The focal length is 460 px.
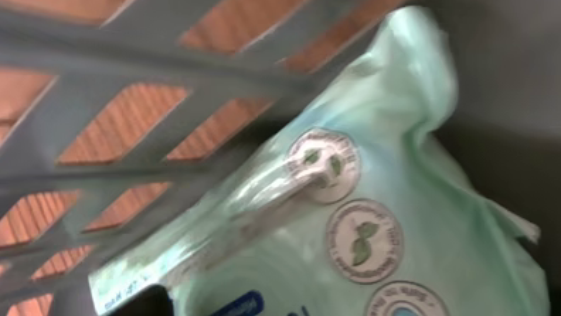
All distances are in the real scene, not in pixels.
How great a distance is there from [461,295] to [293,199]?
34 millimetres

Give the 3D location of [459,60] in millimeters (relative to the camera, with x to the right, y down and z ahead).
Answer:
(39, -21, 94)

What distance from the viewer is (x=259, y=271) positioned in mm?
90

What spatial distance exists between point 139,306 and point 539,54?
0.310 feet

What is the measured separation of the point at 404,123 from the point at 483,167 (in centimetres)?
2.6

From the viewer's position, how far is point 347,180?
0.271 feet

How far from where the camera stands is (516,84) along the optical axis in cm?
8.8

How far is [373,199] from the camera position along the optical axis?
0.263 ft

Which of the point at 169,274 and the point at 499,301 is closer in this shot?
the point at 499,301

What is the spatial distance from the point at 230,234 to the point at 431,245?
0.130 ft

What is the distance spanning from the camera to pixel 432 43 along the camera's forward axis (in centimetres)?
8.5

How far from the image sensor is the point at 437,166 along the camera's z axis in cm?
8.1

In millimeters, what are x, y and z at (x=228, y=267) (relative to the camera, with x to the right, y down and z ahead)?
(-10, 22, 94)

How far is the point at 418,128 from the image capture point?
0.083 metres

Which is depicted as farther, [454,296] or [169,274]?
[169,274]

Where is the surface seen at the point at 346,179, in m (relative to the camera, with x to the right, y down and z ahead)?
(0.012, 0.004, 0.083)

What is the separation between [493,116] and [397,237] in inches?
1.43

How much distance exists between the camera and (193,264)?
3.89 inches

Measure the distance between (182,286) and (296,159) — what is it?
3.7cm

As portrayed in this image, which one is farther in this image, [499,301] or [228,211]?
[228,211]

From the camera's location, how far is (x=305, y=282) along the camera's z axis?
0.085 meters
